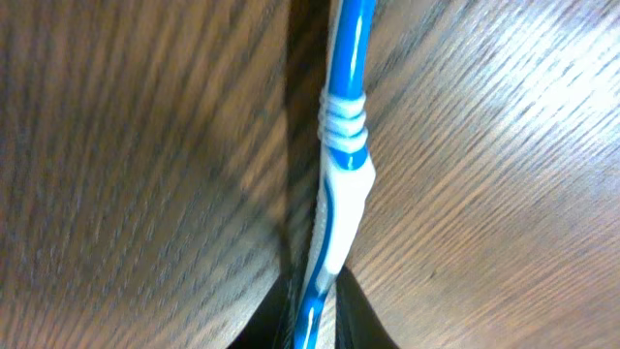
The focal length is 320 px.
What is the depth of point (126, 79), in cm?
6.2
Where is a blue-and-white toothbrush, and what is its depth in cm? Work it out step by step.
Position in the image: (347, 169)
Endpoints: (320, 172), (374, 178)
Span in the image = √((374 - 320)² + (178 - 172)²) = 54 px
Physical span ≈ 1.2 cm
Depth = focal length × physical span / span in the image = 320 × 1.2 / 54 = 7.1 cm
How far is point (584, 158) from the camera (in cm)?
7.5
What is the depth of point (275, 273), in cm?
9.4
